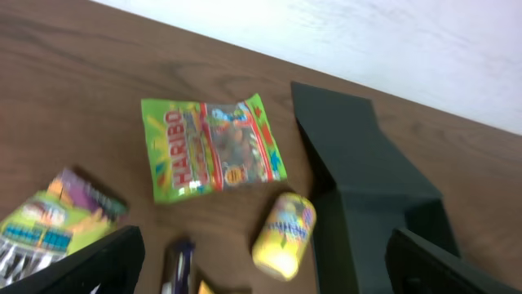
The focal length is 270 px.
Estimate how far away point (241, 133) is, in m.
0.391
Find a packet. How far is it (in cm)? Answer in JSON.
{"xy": [213, 147], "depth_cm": 36.4}
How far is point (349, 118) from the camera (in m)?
0.531
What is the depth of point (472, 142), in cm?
67.5
